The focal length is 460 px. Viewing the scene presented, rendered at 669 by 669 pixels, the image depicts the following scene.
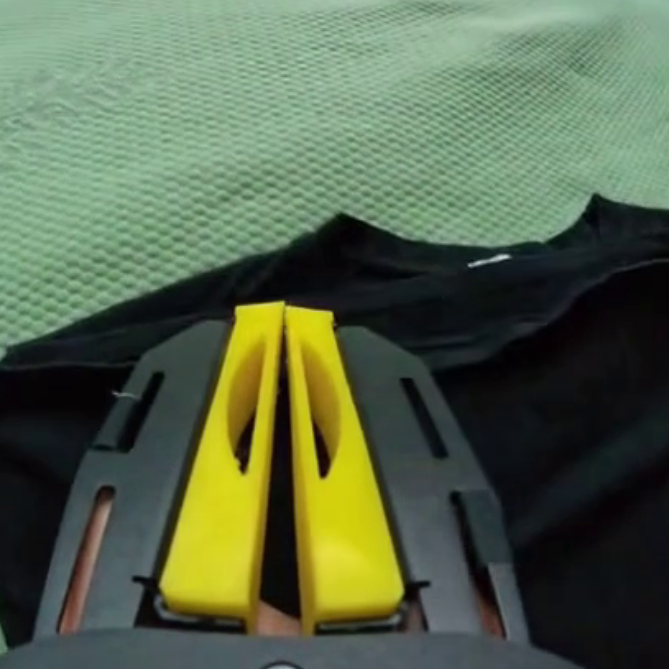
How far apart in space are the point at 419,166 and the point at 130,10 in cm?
33.2

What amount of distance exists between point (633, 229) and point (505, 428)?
0.23 metres

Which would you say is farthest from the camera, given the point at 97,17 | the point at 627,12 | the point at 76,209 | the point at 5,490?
the point at 627,12

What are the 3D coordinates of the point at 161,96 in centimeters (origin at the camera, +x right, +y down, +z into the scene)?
(-13.9, -19.8, 33.3)

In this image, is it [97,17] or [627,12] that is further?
[627,12]

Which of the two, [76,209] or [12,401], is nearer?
[12,401]

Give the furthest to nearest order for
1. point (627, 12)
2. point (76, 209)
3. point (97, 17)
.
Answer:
point (627, 12) → point (97, 17) → point (76, 209)

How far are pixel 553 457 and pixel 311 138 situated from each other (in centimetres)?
29.7

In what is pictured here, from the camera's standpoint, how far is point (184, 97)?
336 millimetres

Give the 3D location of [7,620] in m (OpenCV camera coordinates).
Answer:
(-0.188, 0.169, 0.194)

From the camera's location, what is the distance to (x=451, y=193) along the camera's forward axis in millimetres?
355

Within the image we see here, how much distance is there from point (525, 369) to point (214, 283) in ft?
0.72

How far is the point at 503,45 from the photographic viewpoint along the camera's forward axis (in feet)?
1.41

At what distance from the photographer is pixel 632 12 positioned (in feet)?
1.79

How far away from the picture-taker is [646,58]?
0.50 m

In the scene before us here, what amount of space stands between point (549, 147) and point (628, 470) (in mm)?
297

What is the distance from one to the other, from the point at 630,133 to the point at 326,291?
41.0cm

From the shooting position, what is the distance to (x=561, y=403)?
307 millimetres

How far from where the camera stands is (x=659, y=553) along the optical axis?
0.30m

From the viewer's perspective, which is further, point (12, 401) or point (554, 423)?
point (554, 423)

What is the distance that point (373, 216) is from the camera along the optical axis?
333 millimetres

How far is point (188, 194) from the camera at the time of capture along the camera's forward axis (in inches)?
12.09

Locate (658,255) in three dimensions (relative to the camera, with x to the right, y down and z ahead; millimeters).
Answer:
(291, -70, 355)
